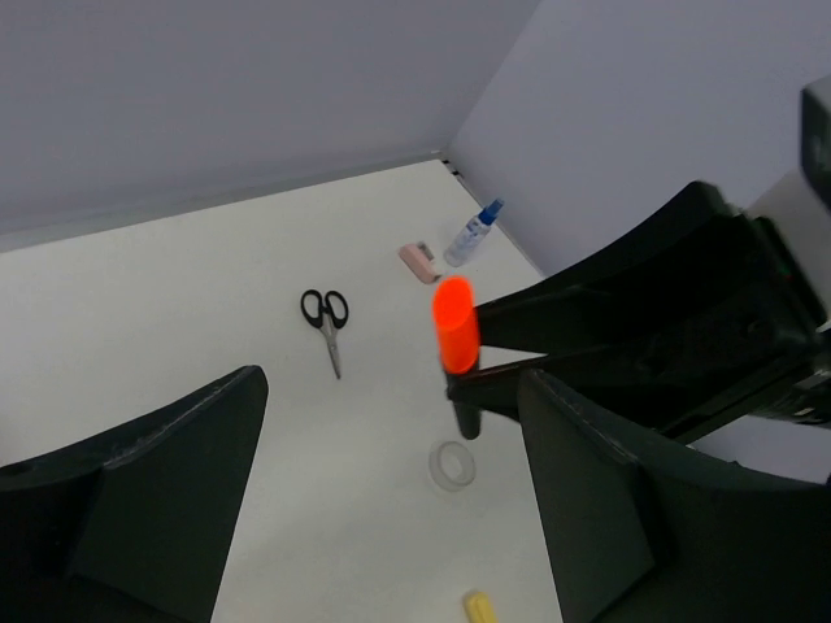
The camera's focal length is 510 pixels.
- Within 0.015 meters, is the end effector aimed at the orange-black marker?
1) No 2) Yes
- 1
- How far should I advance the hand so its fingertips are level with the orange-black marker?
1) 0.011 meters 2) 0.046 meters 3) 0.005 meters 4) 0.022 meters
- 2
